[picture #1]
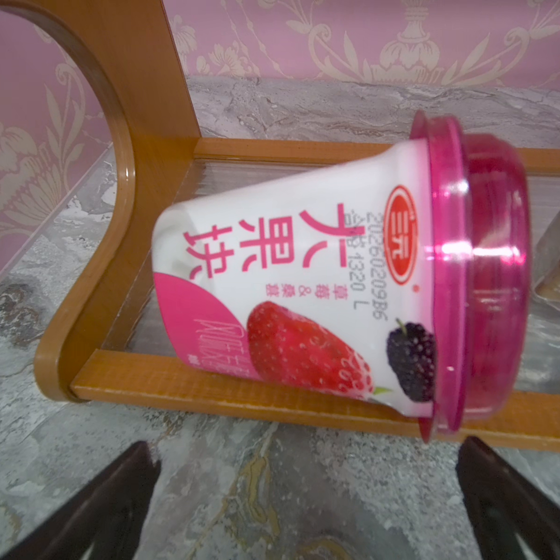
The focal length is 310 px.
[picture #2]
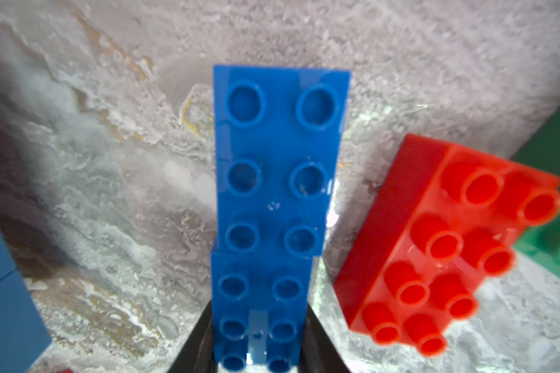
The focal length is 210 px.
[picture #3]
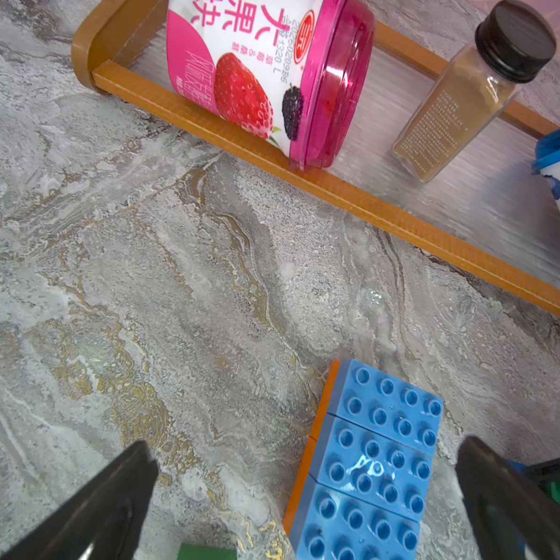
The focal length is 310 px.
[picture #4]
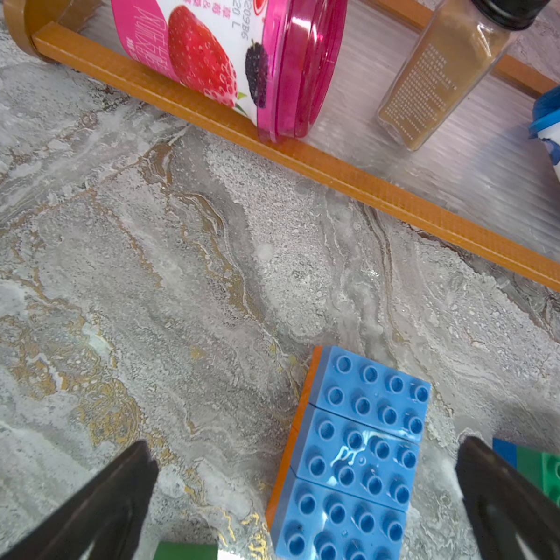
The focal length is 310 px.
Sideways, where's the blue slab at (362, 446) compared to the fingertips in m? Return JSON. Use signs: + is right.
{"right_m": 0.029}
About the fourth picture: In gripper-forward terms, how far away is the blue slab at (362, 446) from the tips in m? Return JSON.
{"result_m": 0.045}
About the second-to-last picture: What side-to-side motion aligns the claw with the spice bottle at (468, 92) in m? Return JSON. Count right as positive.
{"right_m": 0.098}
